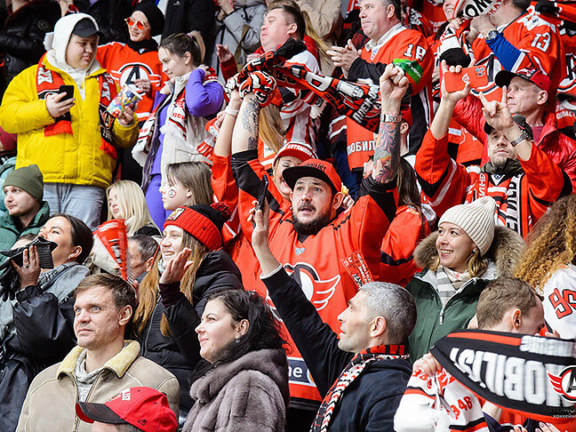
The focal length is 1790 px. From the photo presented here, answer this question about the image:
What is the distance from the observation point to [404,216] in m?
10.2

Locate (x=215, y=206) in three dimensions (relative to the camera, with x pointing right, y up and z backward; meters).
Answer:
(-0.45, 0.06, -11.09)

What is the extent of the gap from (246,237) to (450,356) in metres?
5.56

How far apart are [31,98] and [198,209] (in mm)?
4842

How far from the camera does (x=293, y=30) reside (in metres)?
13.7

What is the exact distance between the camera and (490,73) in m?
13.5

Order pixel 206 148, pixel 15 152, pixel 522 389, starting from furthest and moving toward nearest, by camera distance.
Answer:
pixel 15 152
pixel 206 148
pixel 522 389

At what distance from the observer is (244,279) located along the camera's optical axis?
10.7 metres

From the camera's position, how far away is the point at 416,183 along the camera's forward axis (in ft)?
34.3

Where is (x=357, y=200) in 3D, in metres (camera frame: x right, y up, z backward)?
(0.34, 0.08, -8.79)

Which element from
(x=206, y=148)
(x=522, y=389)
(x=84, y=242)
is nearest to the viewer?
(x=522, y=389)

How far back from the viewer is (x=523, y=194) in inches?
407

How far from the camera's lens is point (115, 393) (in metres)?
8.14

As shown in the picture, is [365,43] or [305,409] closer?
[305,409]

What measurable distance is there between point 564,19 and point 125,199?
11.8 ft

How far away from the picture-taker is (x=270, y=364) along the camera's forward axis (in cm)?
788

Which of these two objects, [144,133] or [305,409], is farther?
[144,133]

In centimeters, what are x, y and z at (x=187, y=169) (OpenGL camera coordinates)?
(-67, 31, -1196)

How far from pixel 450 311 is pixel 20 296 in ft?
7.70

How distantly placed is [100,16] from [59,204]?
4.98 m

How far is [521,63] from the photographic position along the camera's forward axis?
13048mm

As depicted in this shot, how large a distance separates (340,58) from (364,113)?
9.31 feet

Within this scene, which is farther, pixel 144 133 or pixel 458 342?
pixel 144 133
